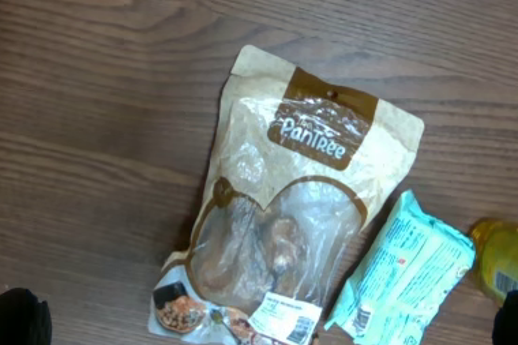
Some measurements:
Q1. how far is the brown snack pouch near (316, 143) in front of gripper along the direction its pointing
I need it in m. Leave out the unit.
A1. 0.236

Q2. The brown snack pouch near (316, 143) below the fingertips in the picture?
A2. no

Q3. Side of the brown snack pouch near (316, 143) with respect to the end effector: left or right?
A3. right

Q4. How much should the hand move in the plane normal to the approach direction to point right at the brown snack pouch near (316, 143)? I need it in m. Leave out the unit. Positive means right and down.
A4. 0.046, 0.065

